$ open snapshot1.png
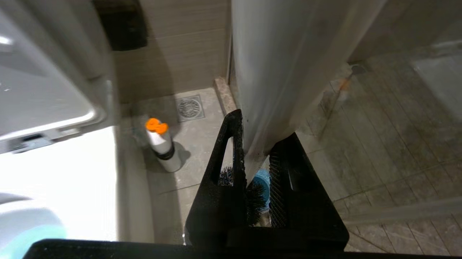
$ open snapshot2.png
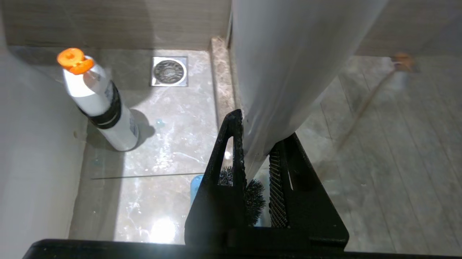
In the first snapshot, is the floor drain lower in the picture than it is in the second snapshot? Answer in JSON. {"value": "yes"}
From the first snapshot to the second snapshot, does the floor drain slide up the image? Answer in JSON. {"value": "yes"}
